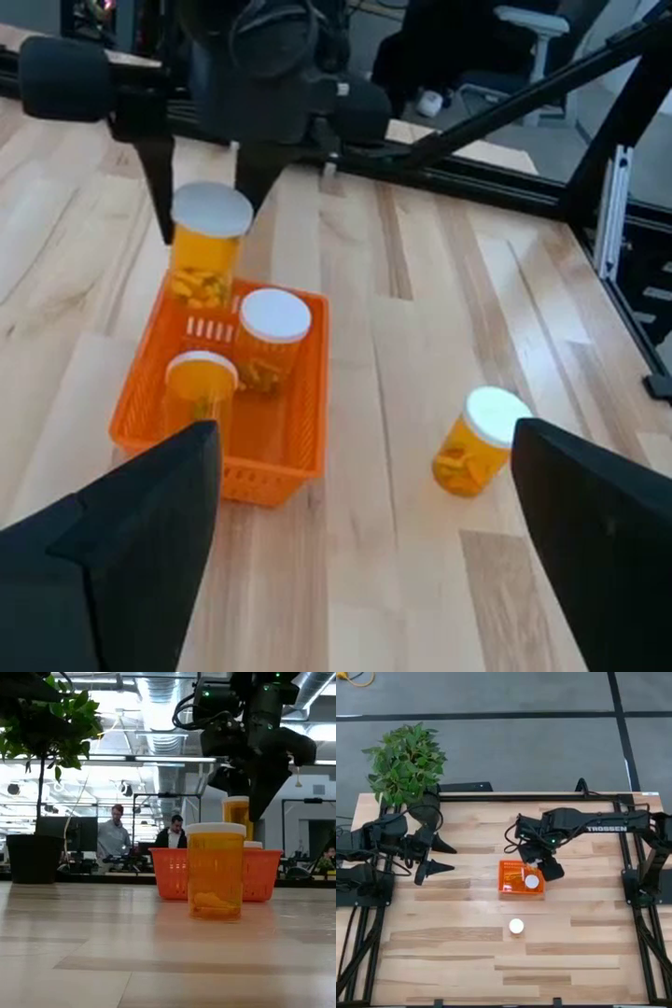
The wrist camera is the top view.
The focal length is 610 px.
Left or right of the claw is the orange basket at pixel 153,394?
left
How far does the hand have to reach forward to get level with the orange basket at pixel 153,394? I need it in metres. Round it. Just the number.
0.24
